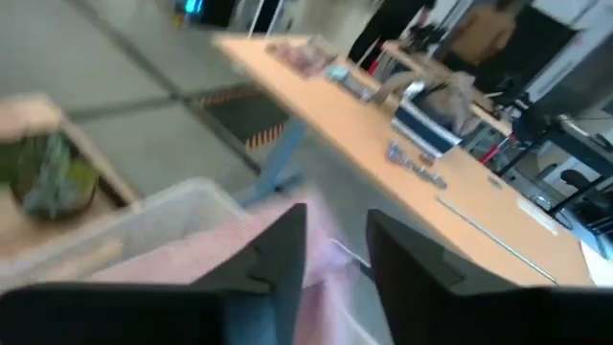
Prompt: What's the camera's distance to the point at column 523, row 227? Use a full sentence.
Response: The point at column 523, row 227 sits 113.1 cm from the camera.

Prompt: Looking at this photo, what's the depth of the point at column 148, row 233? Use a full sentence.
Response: The camera sees the point at column 148, row 233 at a depth of 36.2 cm.

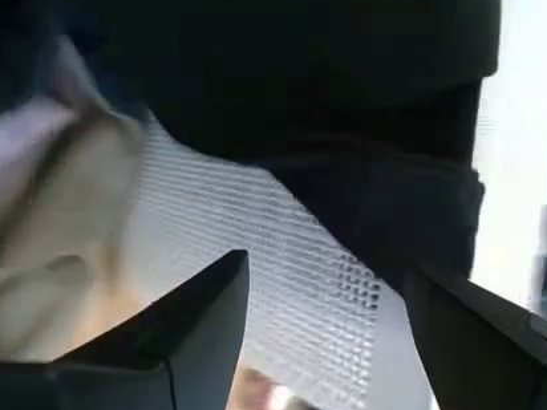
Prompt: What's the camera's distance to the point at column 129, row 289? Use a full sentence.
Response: The point at column 129, row 289 sits 28.3 cm from the camera.

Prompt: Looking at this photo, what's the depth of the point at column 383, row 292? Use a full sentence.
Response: The camera sees the point at column 383, row 292 at a depth of 15.8 cm.

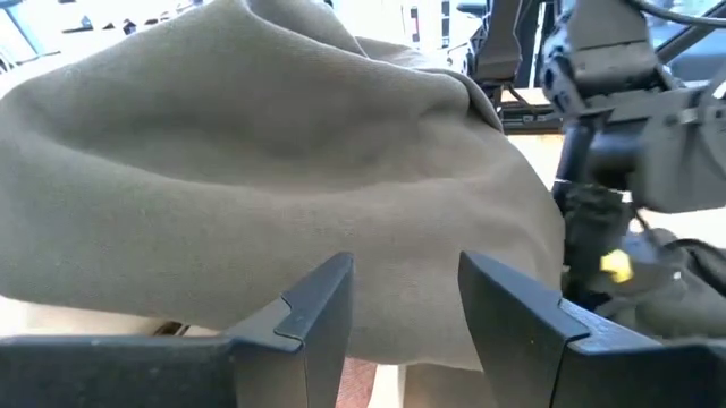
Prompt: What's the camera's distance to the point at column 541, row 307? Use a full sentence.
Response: The point at column 541, row 307 sits 6.8 cm from the camera.

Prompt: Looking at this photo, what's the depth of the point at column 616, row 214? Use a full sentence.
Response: The camera sees the point at column 616, row 214 at a depth of 23.5 cm.

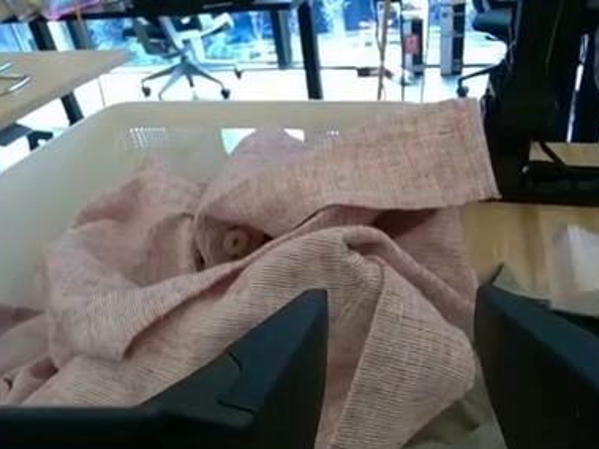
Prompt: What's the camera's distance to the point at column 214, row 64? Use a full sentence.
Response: The point at column 214, row 64 sits 371.9 cm from the camera.

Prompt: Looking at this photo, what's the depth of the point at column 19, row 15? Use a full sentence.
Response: The camera sees the point at column 19, row 15 at a depth of 211.9 cm.

